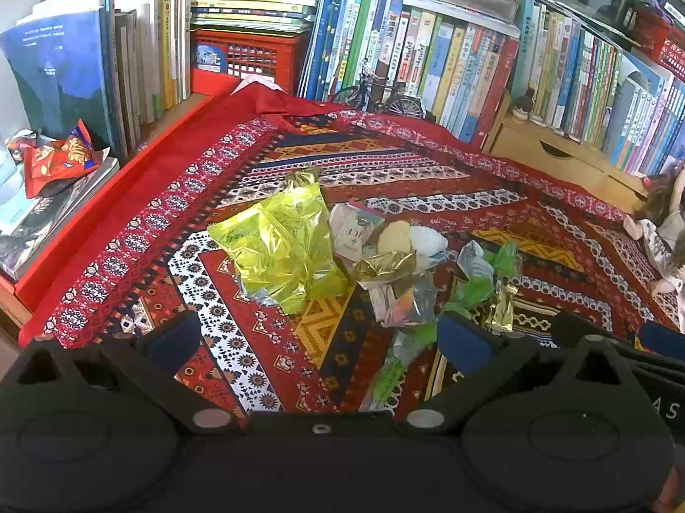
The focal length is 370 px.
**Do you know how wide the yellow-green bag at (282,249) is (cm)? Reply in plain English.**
Measured across, the yellow-green bag at (282,249) comes to 11.2 centimeters.

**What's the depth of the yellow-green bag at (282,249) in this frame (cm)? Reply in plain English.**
The depth of the yellow-green bag at (282,249) is 37.3 centimeters.

